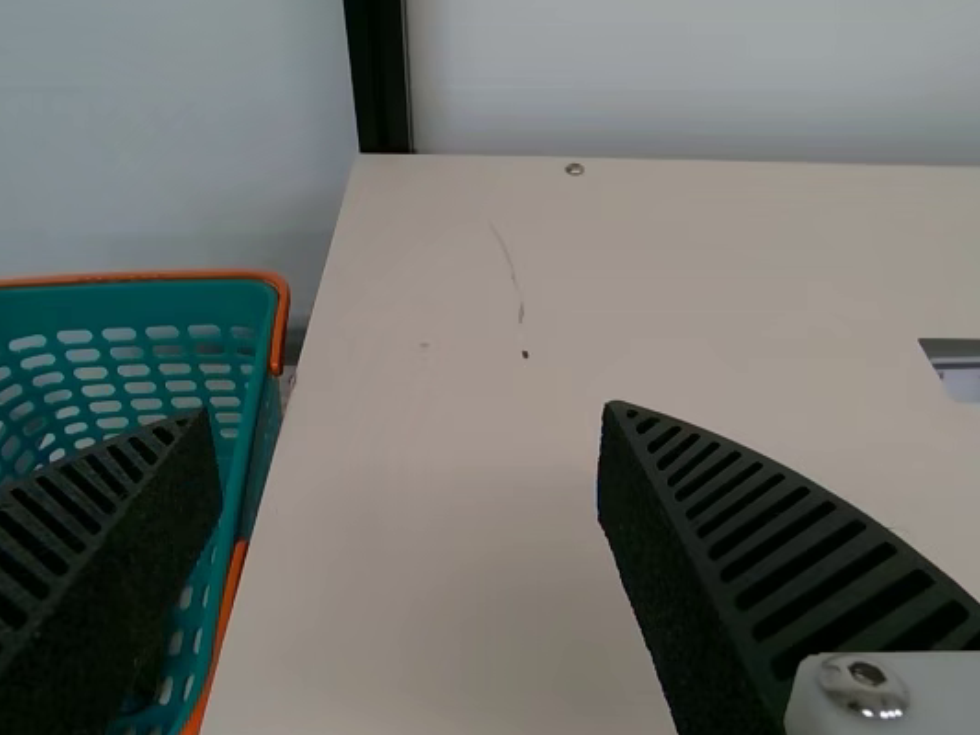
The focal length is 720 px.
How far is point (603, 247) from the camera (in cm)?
47.6
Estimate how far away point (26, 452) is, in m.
0.57
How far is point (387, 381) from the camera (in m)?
0.40
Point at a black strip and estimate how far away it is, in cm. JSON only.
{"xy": [394, 122], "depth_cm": 54.9}
